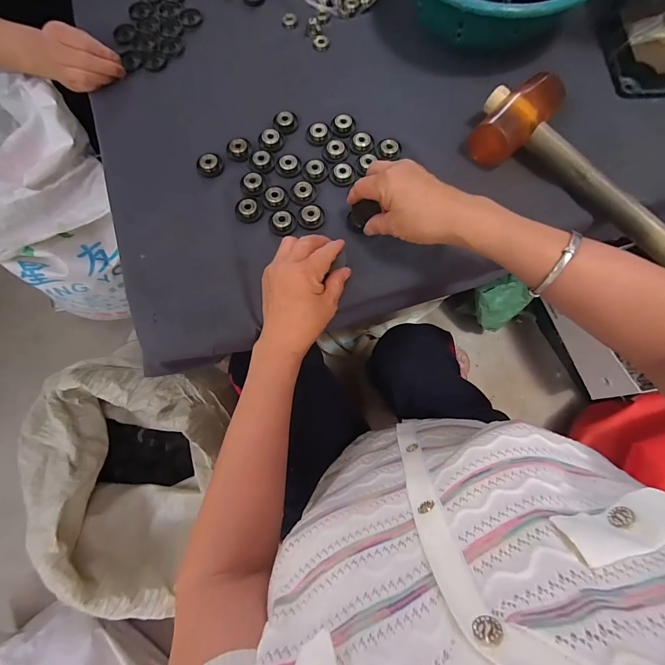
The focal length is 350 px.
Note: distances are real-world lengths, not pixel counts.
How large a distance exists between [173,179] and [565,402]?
939 mm

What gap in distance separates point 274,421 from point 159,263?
0.759 ft

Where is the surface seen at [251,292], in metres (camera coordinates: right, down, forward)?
(-0.091, -0.045, 0.394)

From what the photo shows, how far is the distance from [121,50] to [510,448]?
698 millimetres

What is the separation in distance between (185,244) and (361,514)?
34.3 centimetres

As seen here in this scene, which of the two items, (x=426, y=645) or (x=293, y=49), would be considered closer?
(x=426, y=645)

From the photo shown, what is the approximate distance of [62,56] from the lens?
45.2cm

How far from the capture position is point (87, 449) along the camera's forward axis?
1.850 ft

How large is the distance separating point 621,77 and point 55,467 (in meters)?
0.995

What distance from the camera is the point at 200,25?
0.524m

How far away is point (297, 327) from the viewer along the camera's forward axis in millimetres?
334

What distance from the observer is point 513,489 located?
215 millimetres

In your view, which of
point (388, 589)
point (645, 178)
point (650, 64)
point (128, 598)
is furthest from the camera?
point (645, 178)

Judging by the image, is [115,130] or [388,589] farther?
[115,130]

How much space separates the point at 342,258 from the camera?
15.65 inches

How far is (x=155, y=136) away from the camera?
0.463 m

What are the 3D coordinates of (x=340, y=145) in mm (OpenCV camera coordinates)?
(10, -233, 436)

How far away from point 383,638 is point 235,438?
0.194 metres

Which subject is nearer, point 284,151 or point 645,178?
point 284,151

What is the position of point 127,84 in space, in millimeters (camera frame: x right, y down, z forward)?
(-287, -347, 493)

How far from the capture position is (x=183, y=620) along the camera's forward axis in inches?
10.34

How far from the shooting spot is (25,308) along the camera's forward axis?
98.2 cm

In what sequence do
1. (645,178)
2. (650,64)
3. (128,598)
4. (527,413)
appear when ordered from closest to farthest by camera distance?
1. (650,64)
2. (128,598)
3. (645,178)
4. (527,413)
